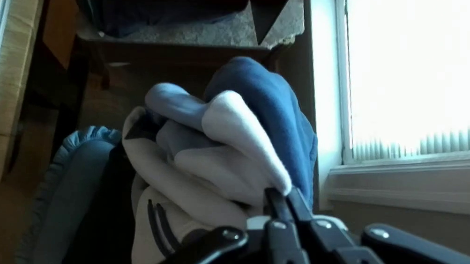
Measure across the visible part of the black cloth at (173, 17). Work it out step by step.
True span ≈ 36.0 cm
Opposite edges: (86, 17), (229, 17)
Span in pixels = 229 - 86 = 143 px
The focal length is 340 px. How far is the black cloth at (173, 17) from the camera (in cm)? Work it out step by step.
Depth = focal length * true span / span in pixels = 340 * 36.0 / 143 = 85.6 cm
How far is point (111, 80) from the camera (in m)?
1.44
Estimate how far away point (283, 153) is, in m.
0.18
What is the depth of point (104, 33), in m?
0.85
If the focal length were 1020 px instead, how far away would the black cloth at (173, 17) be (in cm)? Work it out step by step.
Depth = focal length * true span / span in pixels = 1020 * 36.0 / 143 = 256.8 cm
